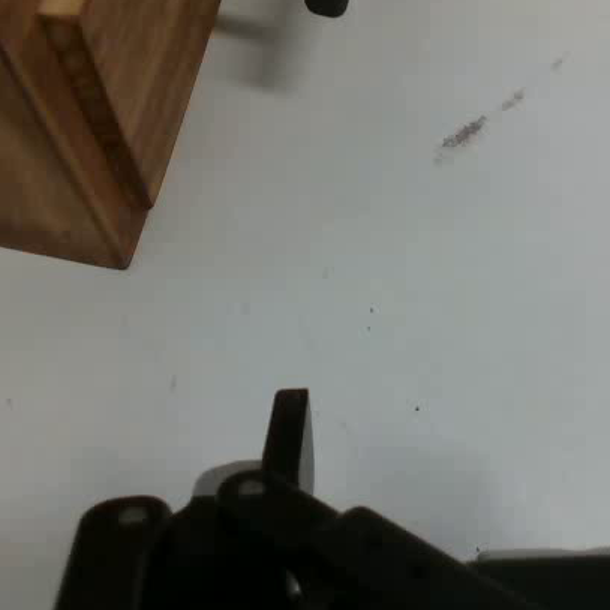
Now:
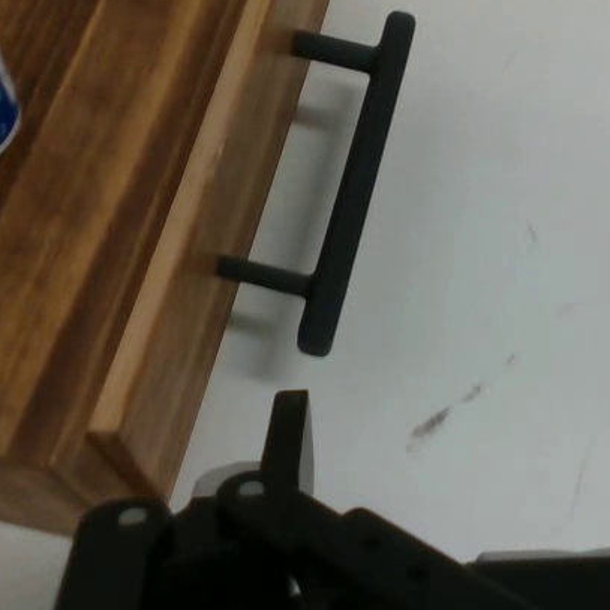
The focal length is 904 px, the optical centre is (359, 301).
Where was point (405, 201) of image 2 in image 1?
out of view
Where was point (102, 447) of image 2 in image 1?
[61, 54]
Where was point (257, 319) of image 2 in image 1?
[252, 22]
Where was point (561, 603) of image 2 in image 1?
on the gripper
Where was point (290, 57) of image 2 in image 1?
out of view
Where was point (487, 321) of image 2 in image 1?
[529, 24]
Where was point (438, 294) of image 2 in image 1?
out of view
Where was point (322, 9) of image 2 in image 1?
out of view
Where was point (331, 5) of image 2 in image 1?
out of view
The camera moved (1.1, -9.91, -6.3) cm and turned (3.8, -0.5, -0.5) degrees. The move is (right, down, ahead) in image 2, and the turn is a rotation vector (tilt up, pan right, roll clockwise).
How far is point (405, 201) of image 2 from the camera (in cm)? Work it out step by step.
Match in image 1: out of view, so can't triangulate
Estimated depth ≈ 47.7 cm
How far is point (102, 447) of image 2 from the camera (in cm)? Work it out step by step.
Match in image 1: (61, 54)
Lens distortion: small
Corrected for the turn = (61, 54) rotated by (-3.8, 0.5, 0.5) degrees = (76, 115)
Parallax in y = 115 − 447 = -332 px
Pixels from centre = 115 − 301 = -186 px
Depth = (focal length × move down − pixels from centre × move ahead) / parallax = (904 × (-9.91) − (-186) × (-6.3)) / (-332) = (-8958.64 − 1171.8) / (-332) = -10130.44 / (-332) = 30.5 cm
